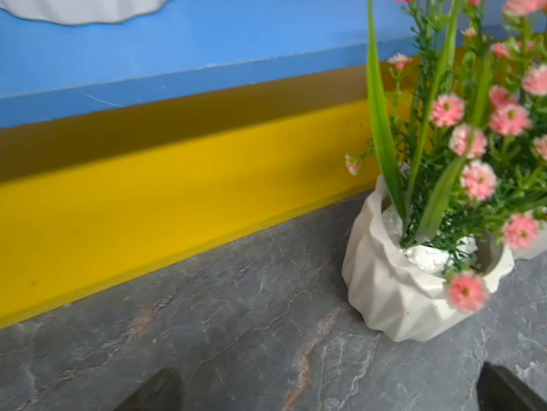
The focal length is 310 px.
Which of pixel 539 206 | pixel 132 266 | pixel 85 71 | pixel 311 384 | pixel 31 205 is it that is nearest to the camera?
pixel 539 206

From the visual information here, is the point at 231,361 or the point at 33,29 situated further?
the point at 231,361

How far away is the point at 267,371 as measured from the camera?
206 millimetres

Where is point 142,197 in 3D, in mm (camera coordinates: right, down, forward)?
(-104, -6, 275)

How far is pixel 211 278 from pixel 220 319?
3.1 centimetres

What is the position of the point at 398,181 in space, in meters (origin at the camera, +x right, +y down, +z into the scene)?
(0.062, -0.011, 0.143)

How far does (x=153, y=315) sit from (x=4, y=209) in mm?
138

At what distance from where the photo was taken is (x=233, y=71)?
6.03 inches

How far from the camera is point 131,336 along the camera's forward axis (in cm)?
22.2

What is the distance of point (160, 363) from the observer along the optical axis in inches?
8.33

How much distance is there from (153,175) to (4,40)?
5.64 inches

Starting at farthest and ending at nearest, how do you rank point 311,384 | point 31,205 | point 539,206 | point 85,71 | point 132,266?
point 31,205 → point 132,266 → point 311,384 → point 85,71 → point 539,206

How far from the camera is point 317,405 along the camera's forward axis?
0.636 feet

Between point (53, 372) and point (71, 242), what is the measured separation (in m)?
0.082

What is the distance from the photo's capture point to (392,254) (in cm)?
15.7

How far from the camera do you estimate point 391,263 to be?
157 mm

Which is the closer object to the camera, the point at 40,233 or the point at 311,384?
the point at 311,384

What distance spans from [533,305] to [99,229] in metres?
0.356

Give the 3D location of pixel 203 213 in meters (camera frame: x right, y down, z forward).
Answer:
(-0.055, 0.007, 0.268)

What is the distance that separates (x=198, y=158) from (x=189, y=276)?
10.5 centimetres

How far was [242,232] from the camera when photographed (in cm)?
26.3

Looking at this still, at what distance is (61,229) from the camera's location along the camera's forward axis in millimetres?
257

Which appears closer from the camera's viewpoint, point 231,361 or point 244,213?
point 231,361
